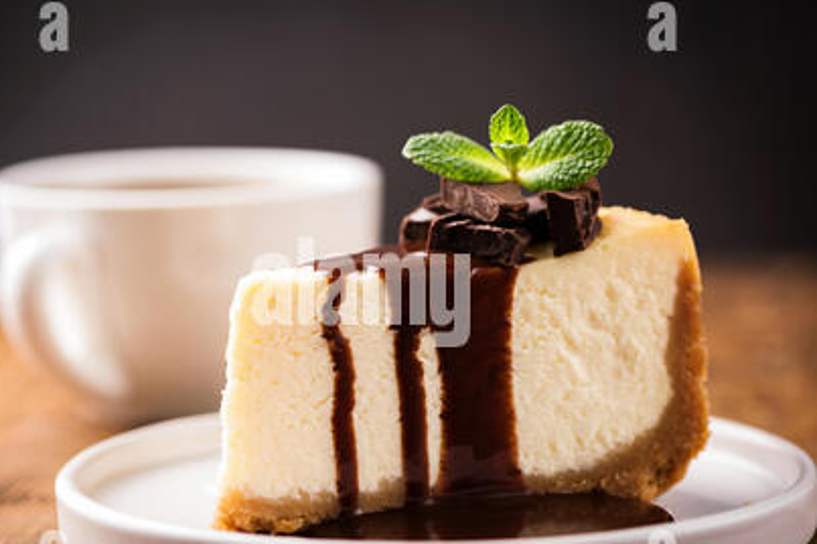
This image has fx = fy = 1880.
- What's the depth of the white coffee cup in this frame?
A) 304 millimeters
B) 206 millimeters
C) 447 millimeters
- C
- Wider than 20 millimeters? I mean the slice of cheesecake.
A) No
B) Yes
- B
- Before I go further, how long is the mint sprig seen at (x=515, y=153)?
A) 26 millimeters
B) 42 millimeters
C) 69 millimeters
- B
